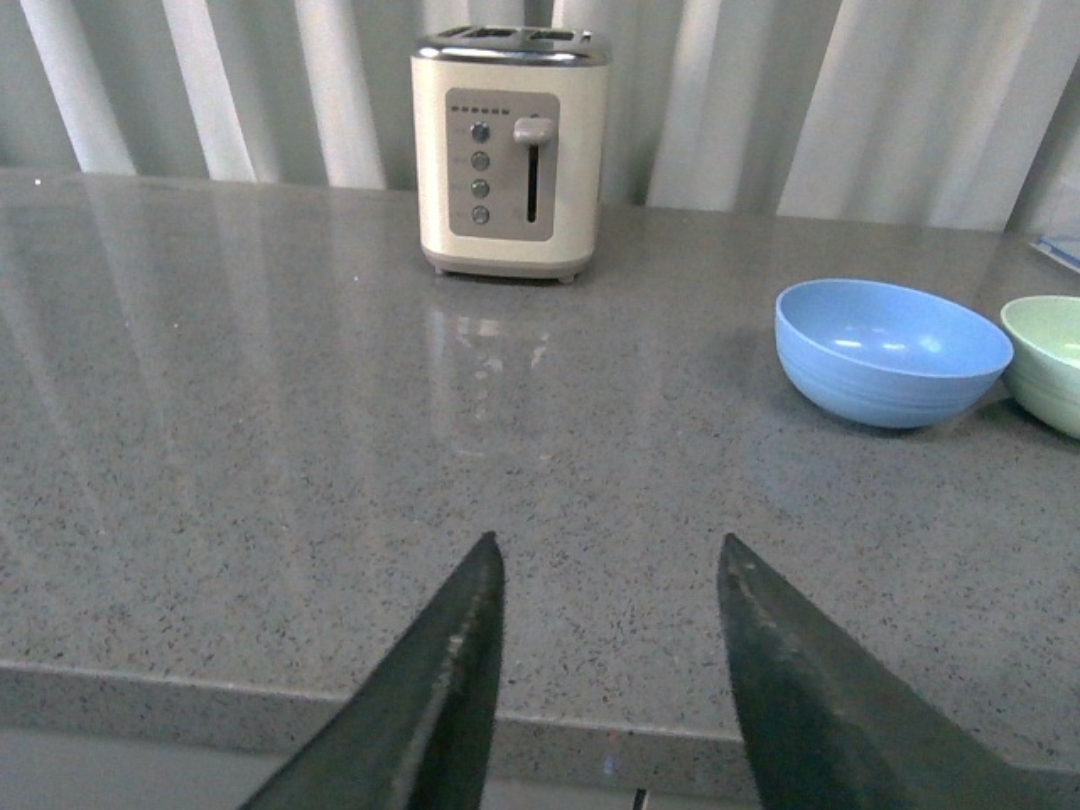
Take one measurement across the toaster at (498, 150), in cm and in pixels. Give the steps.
True size ≈ 14.2 cm
Edge pixels: (415, 145), (600, 157)
Size in the image = √((600 - 415)² + (157 - 145)²) = 185 px
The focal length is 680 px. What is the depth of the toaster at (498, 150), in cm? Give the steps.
Depth = focal length × true size / size in the image = 680 × 14.2 / 185 = 52.2 cm
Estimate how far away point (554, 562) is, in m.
0.300
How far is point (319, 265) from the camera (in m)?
0.603
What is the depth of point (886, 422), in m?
0.377
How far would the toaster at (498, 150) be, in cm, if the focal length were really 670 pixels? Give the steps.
Depth = focal length × true size / size in the image = 670 × 14.2 / 185 = 51.4 cm
